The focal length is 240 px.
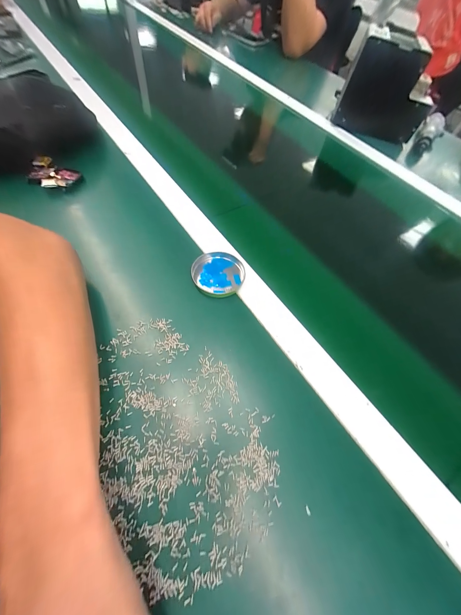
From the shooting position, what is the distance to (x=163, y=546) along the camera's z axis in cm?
18.0

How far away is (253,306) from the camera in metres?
0.291

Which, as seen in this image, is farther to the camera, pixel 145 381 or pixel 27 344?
pixel 145 381

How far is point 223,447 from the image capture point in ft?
0.704

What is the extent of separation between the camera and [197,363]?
0.250 meters

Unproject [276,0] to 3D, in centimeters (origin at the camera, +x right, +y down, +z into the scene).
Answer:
(16.6, -110.5, 86.4)

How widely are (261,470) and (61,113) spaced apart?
57.4 cm

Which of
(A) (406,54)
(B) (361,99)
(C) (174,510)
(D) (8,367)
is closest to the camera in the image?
(D) (8,367)

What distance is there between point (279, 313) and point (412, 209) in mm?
966

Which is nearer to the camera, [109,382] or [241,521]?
[241,521]

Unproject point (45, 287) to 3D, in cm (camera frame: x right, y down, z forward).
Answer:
(-15.0, -1.6, 19.4)

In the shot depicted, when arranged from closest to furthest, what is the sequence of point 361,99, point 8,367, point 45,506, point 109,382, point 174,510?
point 45,506
point 8,367
point 174,510
point 109,382
point 361,99

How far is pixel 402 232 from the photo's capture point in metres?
0.977

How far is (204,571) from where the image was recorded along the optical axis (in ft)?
0.575

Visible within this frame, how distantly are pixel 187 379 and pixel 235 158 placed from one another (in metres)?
1.271

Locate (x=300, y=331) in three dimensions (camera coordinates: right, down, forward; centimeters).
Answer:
(8.0, 2.8, 27.8)

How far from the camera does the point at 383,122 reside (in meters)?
0.543

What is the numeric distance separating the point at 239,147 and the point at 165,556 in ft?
4.548

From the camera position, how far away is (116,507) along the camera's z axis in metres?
0.189

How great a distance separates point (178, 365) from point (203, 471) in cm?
9.7

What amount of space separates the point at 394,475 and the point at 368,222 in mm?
1068

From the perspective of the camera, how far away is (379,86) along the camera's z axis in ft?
1.633

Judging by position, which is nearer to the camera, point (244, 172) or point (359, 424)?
point (359, 424)
